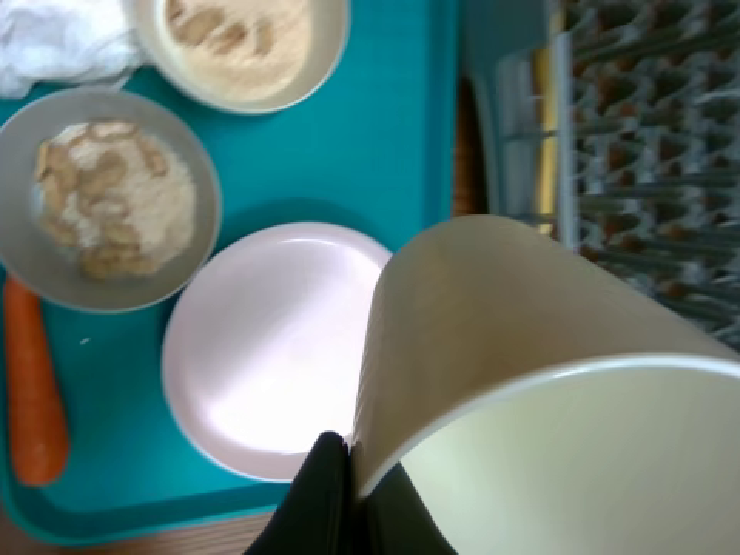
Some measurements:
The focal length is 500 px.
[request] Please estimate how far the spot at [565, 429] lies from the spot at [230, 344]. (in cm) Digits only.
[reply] 26.2
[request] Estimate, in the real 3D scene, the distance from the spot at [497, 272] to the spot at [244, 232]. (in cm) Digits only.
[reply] 26.1
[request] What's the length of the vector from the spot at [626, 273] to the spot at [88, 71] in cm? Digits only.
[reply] 42.7
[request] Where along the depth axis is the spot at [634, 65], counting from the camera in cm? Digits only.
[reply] 40.3
